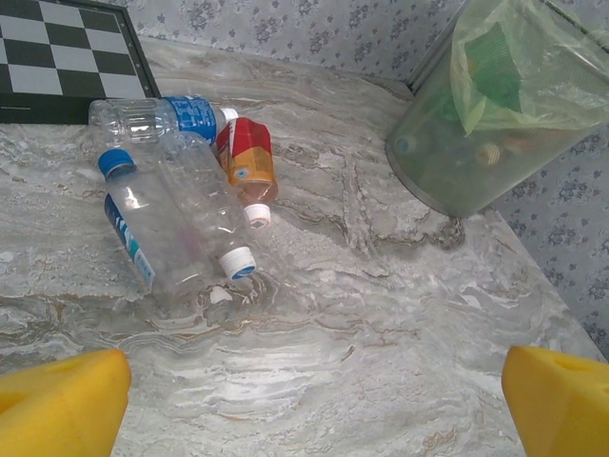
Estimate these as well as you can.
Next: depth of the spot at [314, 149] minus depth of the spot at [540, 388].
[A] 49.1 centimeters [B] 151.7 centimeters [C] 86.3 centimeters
[A]
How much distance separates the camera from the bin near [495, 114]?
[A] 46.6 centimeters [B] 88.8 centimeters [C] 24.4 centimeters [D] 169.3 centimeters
[A]
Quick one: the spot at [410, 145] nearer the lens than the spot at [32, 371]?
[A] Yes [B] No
[B]
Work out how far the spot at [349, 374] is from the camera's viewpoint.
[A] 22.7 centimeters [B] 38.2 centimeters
[B]
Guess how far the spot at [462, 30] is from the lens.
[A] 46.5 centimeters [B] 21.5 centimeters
[A]
